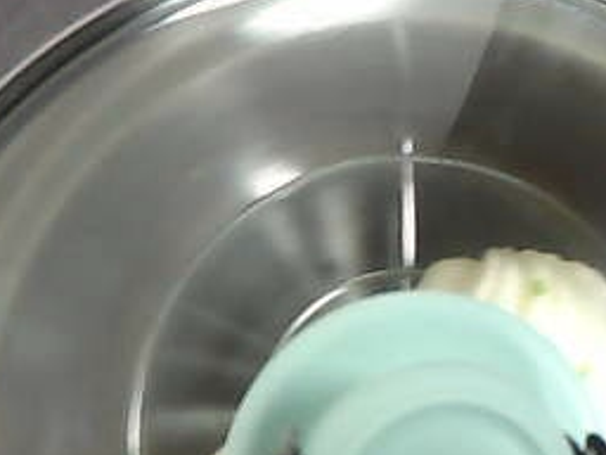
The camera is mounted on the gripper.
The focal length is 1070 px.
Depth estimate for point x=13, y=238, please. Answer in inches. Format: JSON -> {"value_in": 6.6}
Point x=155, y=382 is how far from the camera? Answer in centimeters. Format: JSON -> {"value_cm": 19.0}
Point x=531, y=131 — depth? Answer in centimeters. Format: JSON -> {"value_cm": 17.4}
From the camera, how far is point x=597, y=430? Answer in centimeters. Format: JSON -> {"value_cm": 12.3}
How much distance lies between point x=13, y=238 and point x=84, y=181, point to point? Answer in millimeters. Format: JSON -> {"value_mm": 13}
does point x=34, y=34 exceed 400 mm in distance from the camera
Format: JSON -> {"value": false}
